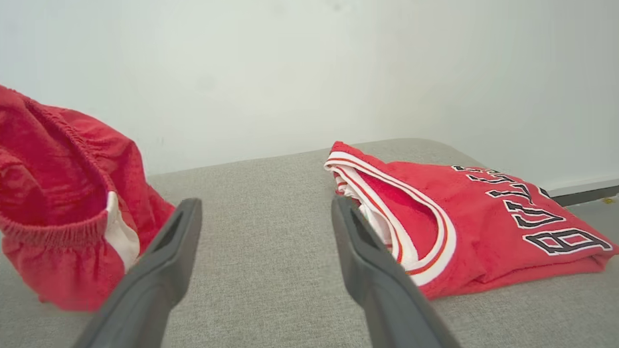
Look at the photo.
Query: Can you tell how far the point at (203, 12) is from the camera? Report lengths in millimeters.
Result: 586 millimeters
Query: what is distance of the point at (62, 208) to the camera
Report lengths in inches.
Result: 8.7 inches
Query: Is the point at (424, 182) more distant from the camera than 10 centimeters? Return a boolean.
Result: true
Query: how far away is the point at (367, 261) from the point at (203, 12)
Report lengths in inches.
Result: 24.7 inches
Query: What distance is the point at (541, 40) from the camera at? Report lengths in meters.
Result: 0.728 meters
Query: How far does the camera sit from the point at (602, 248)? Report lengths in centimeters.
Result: 27.9 centimeters
